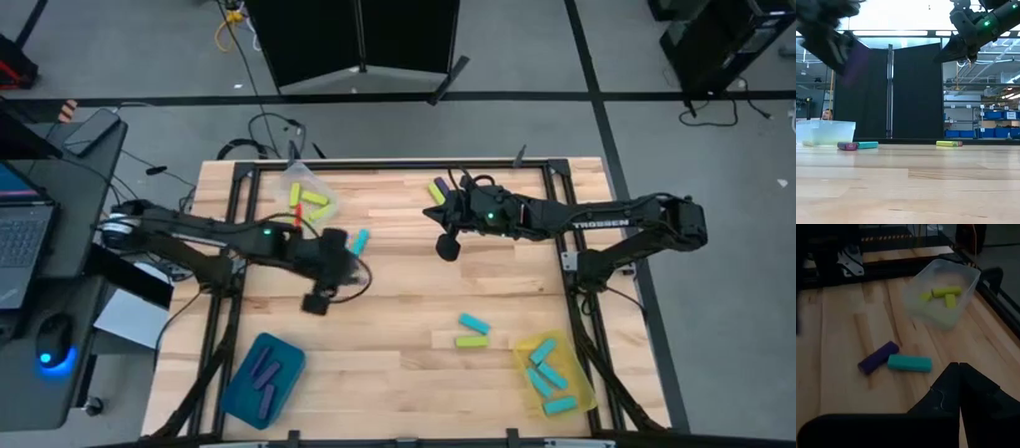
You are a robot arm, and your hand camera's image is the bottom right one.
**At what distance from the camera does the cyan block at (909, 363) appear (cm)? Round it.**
35 centimetres from the camera.

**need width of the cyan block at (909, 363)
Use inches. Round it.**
1 inch, roughly.

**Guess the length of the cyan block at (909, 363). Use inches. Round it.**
Roughly 3 inches at its longest.

